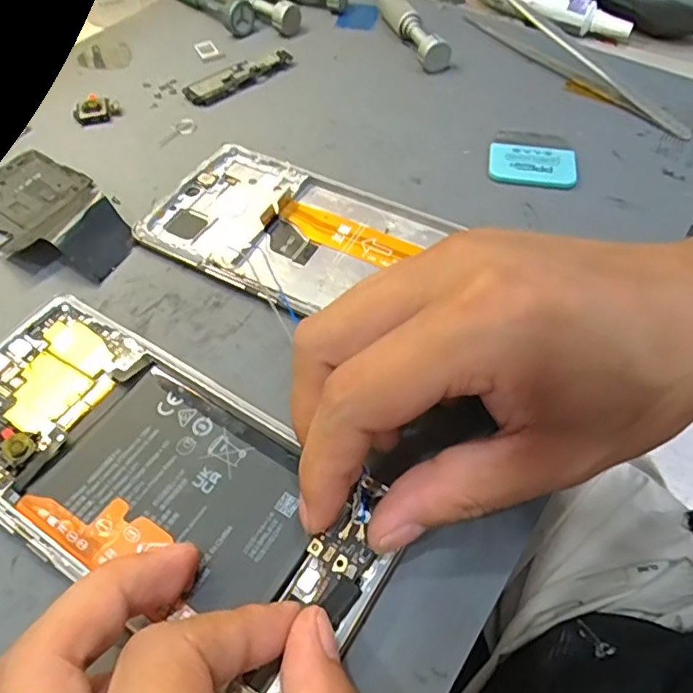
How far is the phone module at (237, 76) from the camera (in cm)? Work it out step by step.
Edges: (188, 99), (290, 53)
True span ≈ 6.3 cm
Span in pixels = √((290 − 188)² + (99 − 53)²) = 112 px
Focal length ≈ 560 px
Distance from the camera = focal length × true span / span in pixels = 560 × 6.3 / 112 = 31.5 cm
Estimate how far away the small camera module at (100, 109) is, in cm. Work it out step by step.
Edges: (73, 114), (120, 107)
True span ≈ 2.5 cm
Span in pixels = √((120 − 73)² + (114 − 107)²) = 48 px
Distance from the camera = focal length × true span / span in pixels = 560 × 2.5 / 48 = 29.2 cm
